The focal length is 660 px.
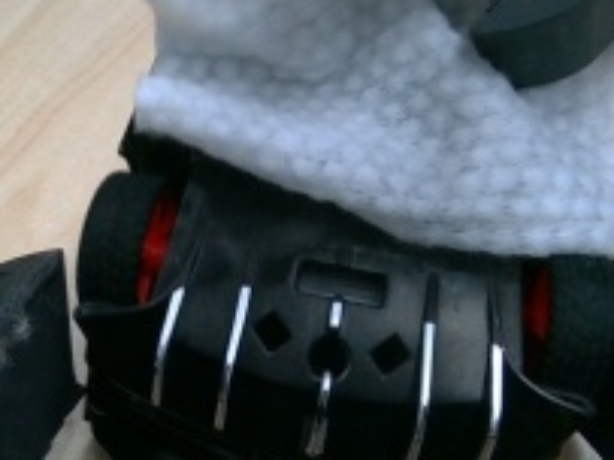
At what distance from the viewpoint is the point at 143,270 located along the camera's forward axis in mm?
79

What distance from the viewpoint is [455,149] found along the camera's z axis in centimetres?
7.7

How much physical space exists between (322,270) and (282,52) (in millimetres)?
26

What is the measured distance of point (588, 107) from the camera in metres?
0.101

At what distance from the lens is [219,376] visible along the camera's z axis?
71 millimetres

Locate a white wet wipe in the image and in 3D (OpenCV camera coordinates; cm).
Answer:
[458, 110], at (1.8, -1.4, 8.0)

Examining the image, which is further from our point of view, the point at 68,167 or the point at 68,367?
the point at 68,167

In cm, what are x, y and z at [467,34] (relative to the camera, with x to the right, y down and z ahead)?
(2.2, -2.7, 9.3)

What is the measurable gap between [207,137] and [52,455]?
6.1cm

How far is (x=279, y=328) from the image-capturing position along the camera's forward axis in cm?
7.4

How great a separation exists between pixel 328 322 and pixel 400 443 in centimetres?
1.5

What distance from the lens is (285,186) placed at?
0.252ft

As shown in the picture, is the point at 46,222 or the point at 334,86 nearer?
the point at 334,86

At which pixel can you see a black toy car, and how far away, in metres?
(325,382), 0.071 metres

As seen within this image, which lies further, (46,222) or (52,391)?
(46,222)

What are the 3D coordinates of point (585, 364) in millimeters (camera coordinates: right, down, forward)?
(32, 16, 78)

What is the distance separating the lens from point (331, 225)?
3.10 inches

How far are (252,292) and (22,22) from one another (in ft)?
0.408

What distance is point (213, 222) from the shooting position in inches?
3.11
